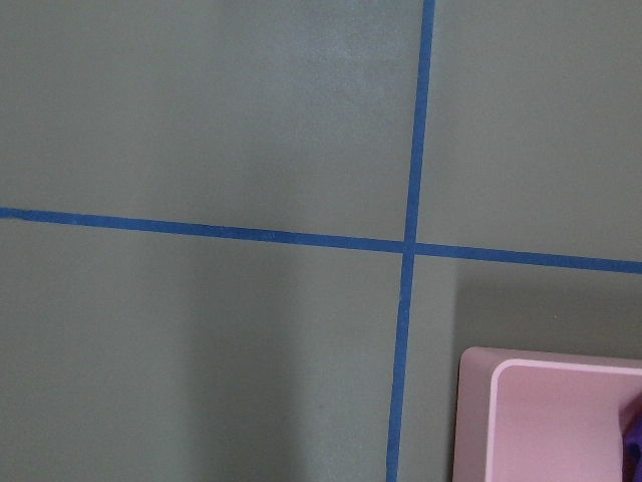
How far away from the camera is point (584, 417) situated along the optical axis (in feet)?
1.263

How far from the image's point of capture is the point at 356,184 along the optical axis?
1.318ft

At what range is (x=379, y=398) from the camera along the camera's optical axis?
1.283 ft

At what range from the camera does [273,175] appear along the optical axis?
40.3cm

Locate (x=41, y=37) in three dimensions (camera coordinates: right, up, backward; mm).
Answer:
(-252, 181, -414)

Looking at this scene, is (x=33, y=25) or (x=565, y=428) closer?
(x=565, y=428)

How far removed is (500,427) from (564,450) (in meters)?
0.056

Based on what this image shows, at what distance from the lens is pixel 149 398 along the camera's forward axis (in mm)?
394

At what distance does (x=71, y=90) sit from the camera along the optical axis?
41.1 cm

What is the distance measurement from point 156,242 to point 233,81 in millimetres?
156

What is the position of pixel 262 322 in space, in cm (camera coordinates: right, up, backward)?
(-5.1, -7.1, -39.6)

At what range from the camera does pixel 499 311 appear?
0.394 metres

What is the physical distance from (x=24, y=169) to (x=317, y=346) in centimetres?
30.0

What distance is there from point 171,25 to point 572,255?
0.404 m

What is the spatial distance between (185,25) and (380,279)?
11.16 inches

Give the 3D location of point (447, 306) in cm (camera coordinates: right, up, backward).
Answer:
(10.7, -5.7, -39.5)

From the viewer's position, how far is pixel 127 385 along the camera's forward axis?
0.395 metres

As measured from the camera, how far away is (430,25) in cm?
40.9

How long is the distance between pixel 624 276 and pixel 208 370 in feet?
1.191
